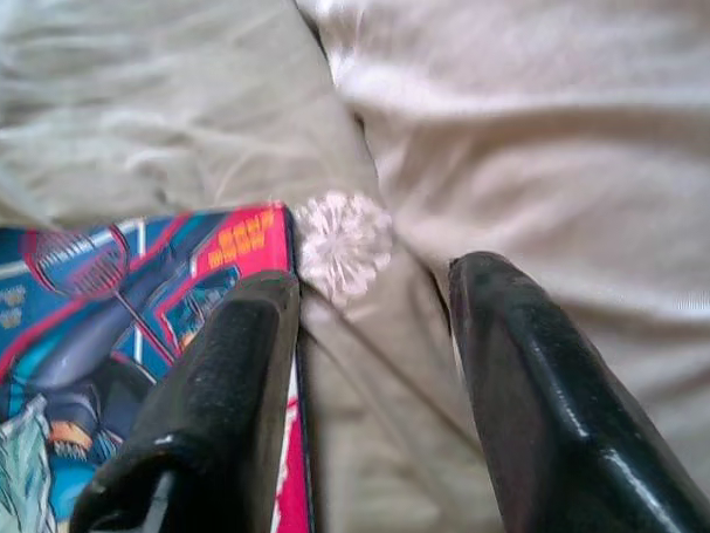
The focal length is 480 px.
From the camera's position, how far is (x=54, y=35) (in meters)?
0.298

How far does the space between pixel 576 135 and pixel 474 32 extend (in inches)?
2.31

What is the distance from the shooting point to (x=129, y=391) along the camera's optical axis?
8.12 inches

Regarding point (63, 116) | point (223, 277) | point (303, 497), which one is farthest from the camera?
point (63, 116)

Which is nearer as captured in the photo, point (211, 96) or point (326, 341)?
point (326, 341)

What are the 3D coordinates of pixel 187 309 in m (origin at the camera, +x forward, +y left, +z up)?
(0.222, 0.080, -0.021)

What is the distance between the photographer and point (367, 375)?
0.214 meters

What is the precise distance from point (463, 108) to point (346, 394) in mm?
130

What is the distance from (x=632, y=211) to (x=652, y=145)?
2.3cm

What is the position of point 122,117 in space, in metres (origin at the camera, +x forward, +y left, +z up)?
(0.274, 0.138, 0.088)

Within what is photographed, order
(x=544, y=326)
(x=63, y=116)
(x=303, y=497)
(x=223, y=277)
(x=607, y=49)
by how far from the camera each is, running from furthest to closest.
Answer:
(x=63, y=116) > (x=223, y=277) > (x=303, y=497) > (x=607, y=49) > (x=544, y=326)

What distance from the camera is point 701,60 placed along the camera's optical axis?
5.96 inches

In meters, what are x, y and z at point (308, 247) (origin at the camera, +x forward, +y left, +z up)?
(0.234, 0.024, 0.009)

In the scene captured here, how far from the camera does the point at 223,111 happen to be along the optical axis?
0.275 metres

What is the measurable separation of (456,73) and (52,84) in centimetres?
25.0

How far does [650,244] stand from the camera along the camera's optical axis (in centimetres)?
14.0

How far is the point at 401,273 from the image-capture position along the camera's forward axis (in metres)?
0.223

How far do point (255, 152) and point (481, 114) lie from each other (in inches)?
5.36

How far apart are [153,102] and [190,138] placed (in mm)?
39

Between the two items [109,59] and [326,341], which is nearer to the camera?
[326,341]

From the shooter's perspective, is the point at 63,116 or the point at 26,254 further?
the point at 63,116

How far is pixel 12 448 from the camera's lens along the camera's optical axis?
19.8 centimetres

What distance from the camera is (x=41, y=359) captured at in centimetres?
21.3
